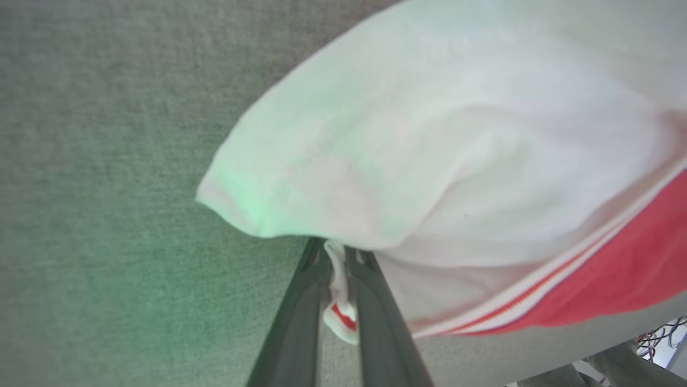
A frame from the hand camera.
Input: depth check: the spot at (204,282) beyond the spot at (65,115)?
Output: Yes
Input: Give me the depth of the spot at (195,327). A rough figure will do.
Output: Around 4 inches
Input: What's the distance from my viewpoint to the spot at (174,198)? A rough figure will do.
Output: Around 3 inches
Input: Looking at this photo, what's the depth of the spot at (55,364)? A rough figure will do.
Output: Around 3 inches
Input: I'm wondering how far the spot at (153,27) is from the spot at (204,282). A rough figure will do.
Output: Around 3 inches
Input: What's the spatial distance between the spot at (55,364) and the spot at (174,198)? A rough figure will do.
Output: Around 3 inches
